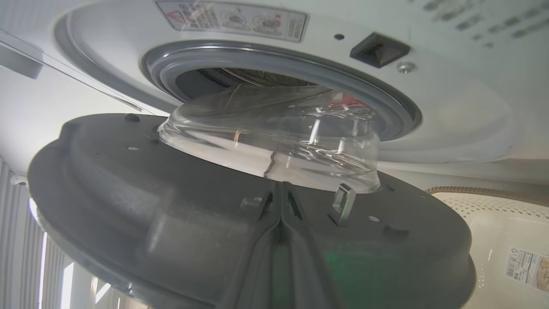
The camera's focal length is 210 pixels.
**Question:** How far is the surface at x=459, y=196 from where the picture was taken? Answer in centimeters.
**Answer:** 34.8 cm

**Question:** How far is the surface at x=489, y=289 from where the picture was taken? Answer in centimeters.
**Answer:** 35.8 cm

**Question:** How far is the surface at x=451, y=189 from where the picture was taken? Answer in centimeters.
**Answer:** 34.9 cm

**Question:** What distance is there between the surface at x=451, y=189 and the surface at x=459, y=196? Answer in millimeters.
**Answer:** 18 mm

